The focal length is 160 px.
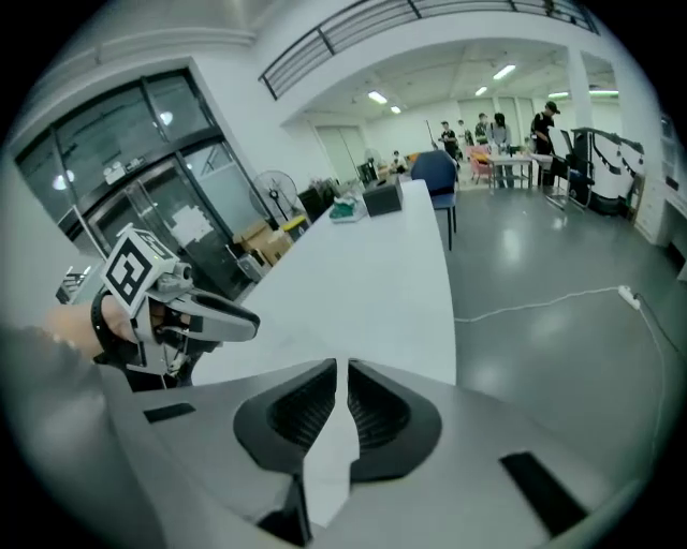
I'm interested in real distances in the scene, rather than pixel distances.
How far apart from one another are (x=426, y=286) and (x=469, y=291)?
1266 millimetres

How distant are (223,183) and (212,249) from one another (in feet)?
3.917

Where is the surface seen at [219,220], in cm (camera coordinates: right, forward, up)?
(-203.4, 219.8, 99.2)

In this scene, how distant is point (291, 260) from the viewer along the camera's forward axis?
1.966 ft

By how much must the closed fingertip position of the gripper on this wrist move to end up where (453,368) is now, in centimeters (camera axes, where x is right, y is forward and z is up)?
(13.5, 4.5, -4.9)

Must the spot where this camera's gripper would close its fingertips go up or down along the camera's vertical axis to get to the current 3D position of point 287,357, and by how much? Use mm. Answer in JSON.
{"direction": "down", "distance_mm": 86}

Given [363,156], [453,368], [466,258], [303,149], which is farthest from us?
[363,156]

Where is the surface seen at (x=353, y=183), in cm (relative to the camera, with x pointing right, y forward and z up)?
(29.4, 392.9, 257.9)

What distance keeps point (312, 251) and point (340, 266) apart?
0.641 ft

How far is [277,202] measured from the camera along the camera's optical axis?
2.589m

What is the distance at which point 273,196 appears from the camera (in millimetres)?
2526

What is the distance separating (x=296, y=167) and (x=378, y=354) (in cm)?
384.7

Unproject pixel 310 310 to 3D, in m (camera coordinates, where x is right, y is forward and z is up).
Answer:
(-0.068, 0.336, -0.064)

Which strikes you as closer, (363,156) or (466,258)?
(466,258)

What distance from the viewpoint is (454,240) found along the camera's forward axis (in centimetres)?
165.3

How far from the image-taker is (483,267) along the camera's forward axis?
122.2 cm

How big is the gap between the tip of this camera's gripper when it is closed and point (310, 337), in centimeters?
18.9

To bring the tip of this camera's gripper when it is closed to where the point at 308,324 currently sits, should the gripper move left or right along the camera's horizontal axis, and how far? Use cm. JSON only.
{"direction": "left", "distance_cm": 6.0}

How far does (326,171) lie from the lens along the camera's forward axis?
3704 millimetres

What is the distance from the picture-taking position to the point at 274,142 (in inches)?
96.70

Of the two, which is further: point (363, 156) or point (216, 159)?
point (363, 156)

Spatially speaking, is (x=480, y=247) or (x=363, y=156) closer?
(x=480, y=247)

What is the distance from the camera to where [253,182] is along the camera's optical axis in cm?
250.3

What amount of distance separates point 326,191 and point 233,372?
315.7cm

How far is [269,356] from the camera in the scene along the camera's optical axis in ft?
0.920

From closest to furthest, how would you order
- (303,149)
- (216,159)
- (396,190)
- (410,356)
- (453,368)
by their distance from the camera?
(453,368) < (410,356) < (396,190) < (216,159) < (303,149)

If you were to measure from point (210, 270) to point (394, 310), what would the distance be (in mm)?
2885
